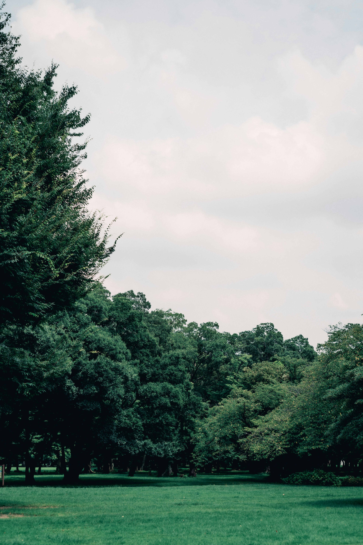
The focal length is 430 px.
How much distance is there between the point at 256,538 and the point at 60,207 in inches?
389

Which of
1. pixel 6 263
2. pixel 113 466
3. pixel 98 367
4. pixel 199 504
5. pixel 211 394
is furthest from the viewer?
pixel 113 466

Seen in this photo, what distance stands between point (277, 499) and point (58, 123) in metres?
18.0

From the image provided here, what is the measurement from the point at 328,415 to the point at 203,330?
1279 inches

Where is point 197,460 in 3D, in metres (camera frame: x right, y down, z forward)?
(1.61, 18.98, 43.84)

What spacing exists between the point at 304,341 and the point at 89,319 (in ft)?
142

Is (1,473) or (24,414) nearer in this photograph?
(24,414)

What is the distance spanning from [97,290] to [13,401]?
46.5 ft

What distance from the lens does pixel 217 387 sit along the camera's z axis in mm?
52969

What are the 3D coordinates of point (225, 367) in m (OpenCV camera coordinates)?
(5.21, 11.36, 52.00)

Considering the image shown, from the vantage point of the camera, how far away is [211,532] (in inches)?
442

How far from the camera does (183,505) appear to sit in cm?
1766

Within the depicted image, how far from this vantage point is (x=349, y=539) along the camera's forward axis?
10203 millimetres

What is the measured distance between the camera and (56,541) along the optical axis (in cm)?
958

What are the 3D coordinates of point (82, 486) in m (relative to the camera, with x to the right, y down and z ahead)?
(-6.98, 15.06, 30.59)

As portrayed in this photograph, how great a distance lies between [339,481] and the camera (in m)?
31.5

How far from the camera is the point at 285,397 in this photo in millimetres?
32844

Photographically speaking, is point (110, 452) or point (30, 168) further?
point (110, 452)

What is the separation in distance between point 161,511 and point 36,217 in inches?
450

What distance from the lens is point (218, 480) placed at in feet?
125

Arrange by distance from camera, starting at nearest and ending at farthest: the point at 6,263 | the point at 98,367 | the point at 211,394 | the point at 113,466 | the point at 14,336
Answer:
1. the point at 6,263
2. the point at 14,336
3. the point at 98,367
4. the point at 211,394
5. the point at 113,466

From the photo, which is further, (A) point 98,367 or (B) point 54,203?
(A) point 98,367

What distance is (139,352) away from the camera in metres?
37.6
